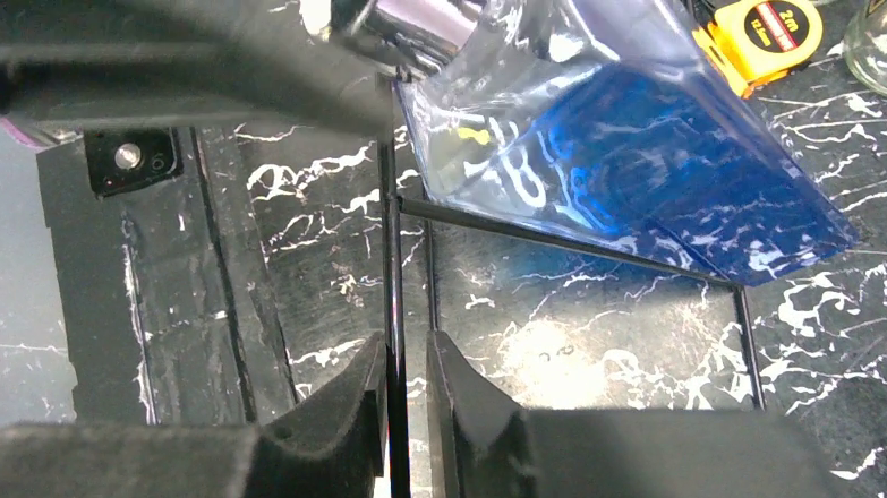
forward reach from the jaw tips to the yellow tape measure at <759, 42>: 9.3in.
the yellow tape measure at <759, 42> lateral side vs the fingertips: Right.
